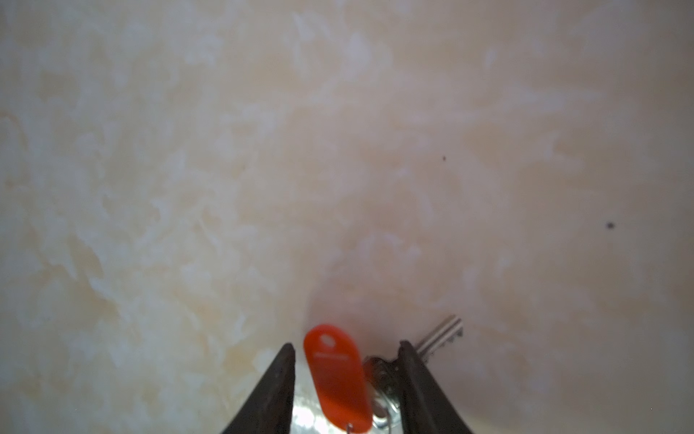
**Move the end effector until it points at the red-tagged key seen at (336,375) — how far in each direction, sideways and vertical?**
0.2cm left and 0.7cm down

